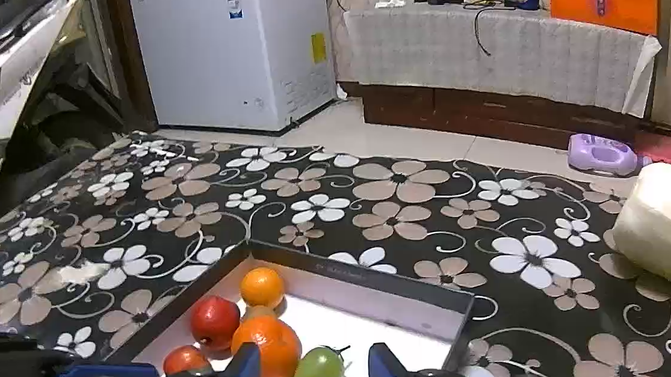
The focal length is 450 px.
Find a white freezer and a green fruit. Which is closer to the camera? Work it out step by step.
White freezer: at (231, 22), depth ~ 168.4 cm
Green fruit: at (321, 369), depth ~ 23.9 cm
Compare the depths: 23.9 < 168.4
Closer to the camera: green fruit
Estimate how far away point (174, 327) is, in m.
0.284
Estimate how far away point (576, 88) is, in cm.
133.7
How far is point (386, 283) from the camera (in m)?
0.277
